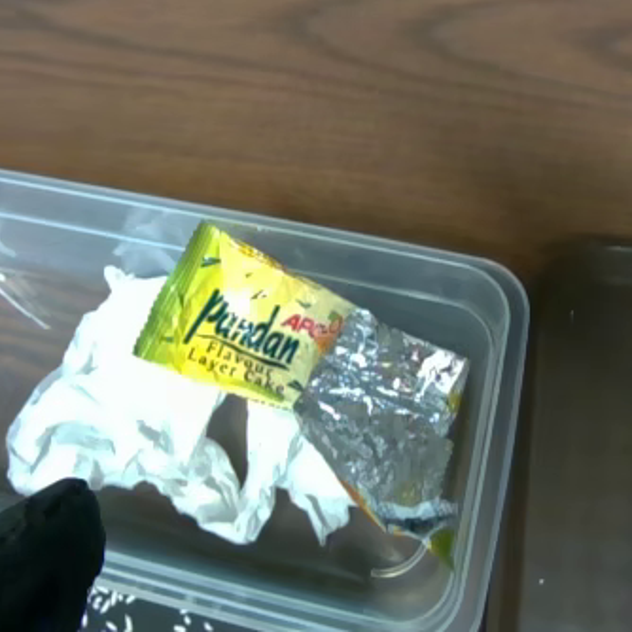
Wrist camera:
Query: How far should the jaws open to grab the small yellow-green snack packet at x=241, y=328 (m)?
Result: 0.064 m.
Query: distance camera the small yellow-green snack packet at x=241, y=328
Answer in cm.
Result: 24.1 cm.
